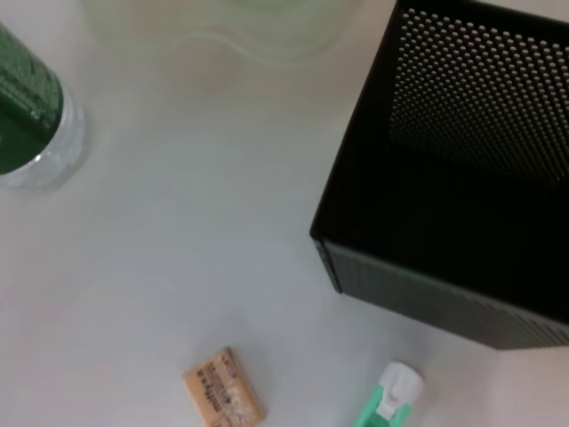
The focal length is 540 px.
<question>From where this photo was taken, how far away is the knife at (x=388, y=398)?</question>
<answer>The depth is 0.205 m.</answer>
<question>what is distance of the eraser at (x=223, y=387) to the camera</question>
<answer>Depth: 0.214 m.</answer>
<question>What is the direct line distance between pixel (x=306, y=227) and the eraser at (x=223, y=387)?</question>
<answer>Around 0.076 m, point to point.</answer>
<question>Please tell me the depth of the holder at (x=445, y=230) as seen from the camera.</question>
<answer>Close to 0.229 m.</answer>
